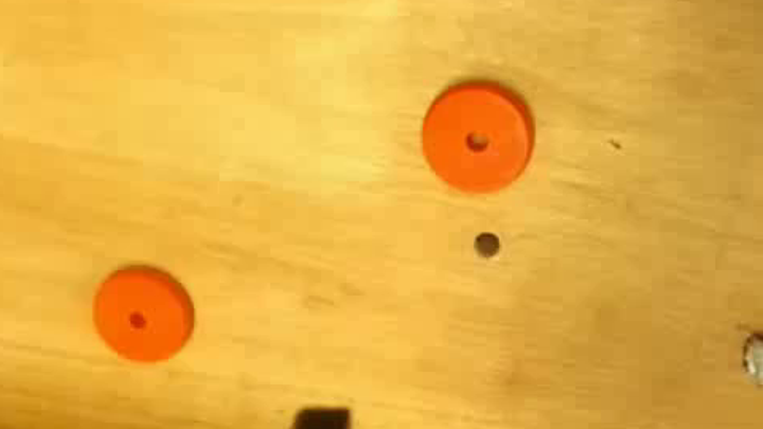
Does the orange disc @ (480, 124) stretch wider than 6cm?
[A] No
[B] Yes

A

